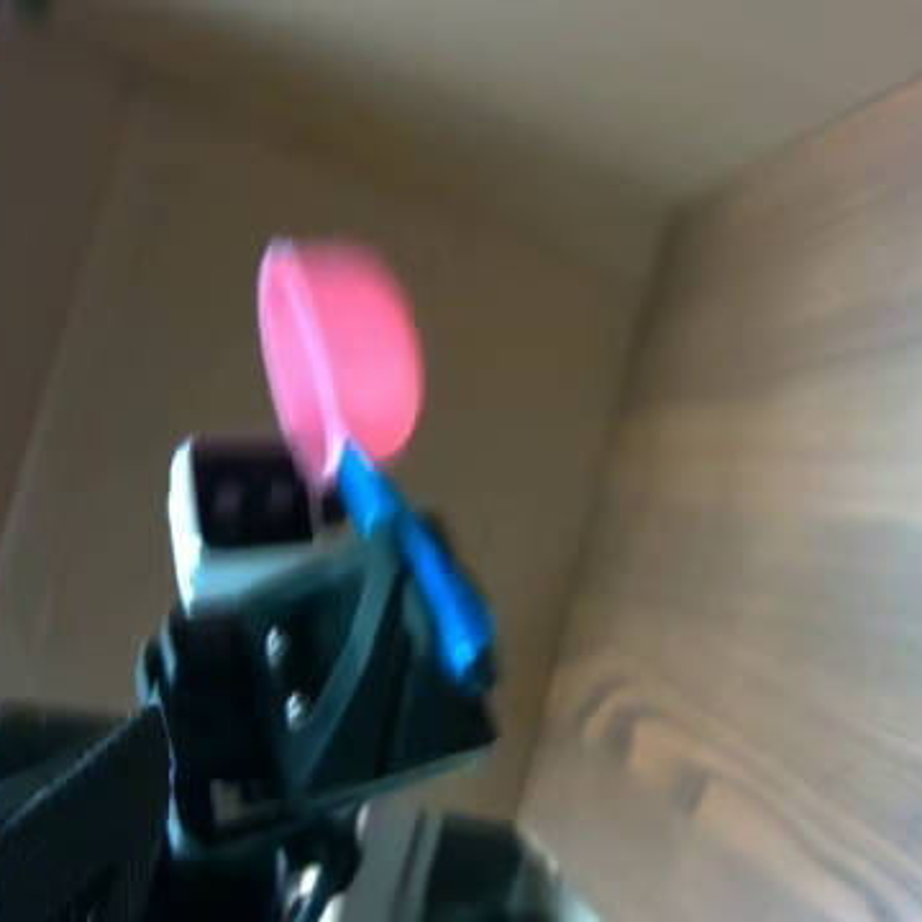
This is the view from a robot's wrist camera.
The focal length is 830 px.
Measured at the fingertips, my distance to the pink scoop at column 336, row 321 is 16.6 centimeters.
